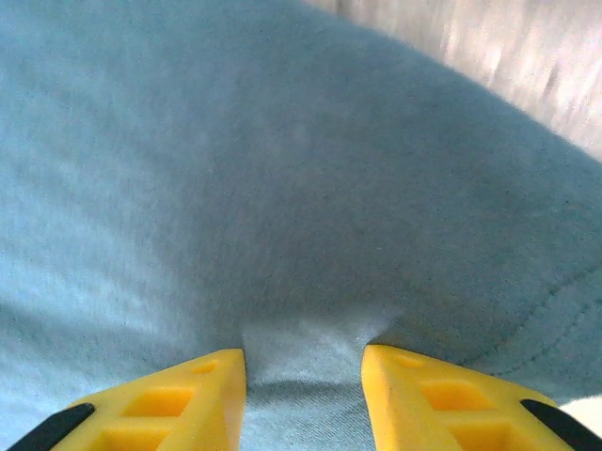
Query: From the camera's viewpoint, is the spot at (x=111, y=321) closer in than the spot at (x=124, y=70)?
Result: No.
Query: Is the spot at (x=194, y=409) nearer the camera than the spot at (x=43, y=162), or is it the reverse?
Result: The spot at (x=194, y=409).
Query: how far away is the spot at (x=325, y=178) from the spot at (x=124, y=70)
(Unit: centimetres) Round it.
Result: 5cm.
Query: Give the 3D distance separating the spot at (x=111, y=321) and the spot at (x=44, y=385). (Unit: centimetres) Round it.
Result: 4cm.
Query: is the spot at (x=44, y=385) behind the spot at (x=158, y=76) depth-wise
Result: Yes.
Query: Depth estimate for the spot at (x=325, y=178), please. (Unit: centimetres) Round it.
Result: 8cm.
